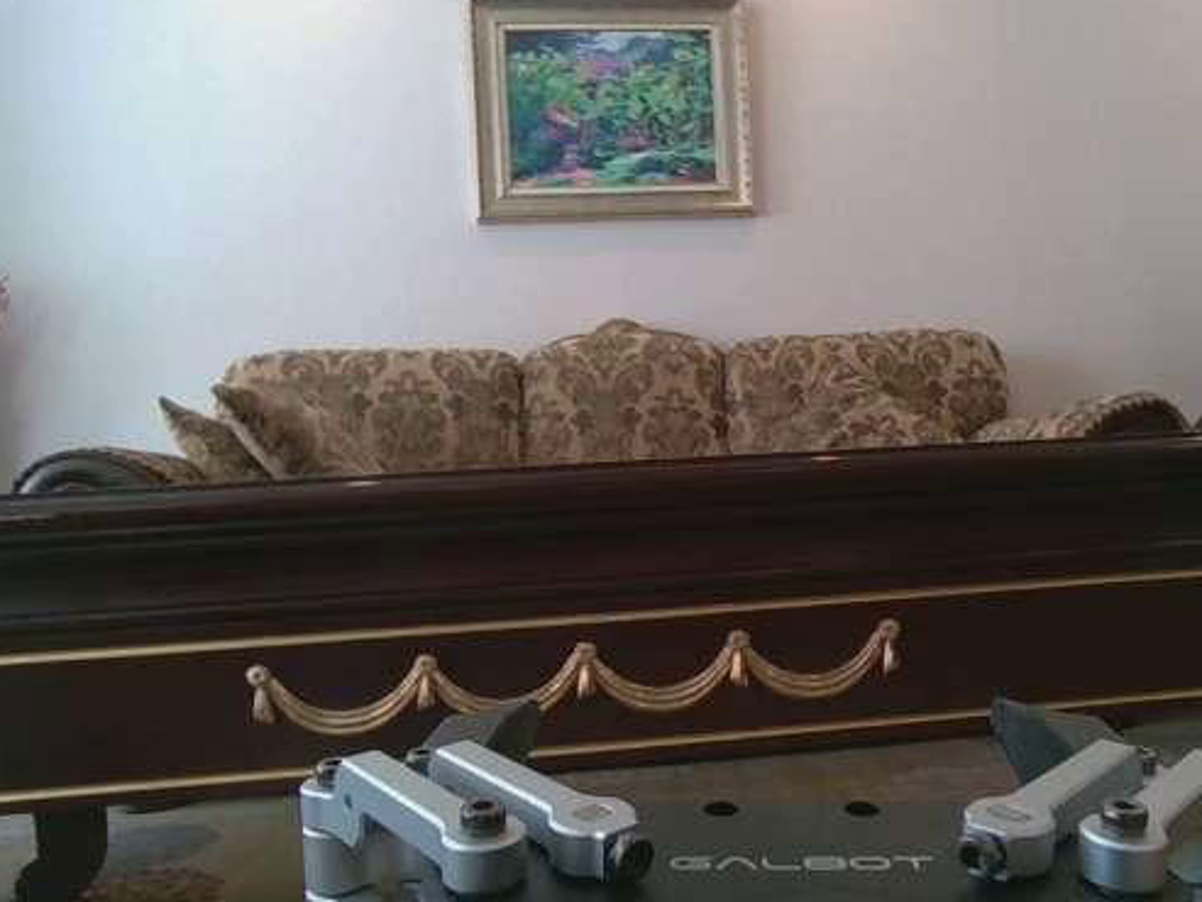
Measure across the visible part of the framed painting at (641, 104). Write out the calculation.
Physical size ≈ 74.7 cm
Edge pixels: (475, 109), (749, 101)
Apparent size = √((749 - 475)² + (109 - 101)²) = 274 px
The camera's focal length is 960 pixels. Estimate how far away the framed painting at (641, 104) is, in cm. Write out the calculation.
Depth = focal length × physical size / apparent size = 960 × 74.7 / 274 = 261.7 cm
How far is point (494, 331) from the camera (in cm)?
256.1
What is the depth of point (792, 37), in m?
2.684
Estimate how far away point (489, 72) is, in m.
2.574
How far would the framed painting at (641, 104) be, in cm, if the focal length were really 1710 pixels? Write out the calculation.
Depth = focal length × physical size / apparent size = 1710 × 74.7 / 274 = 466.2 cm
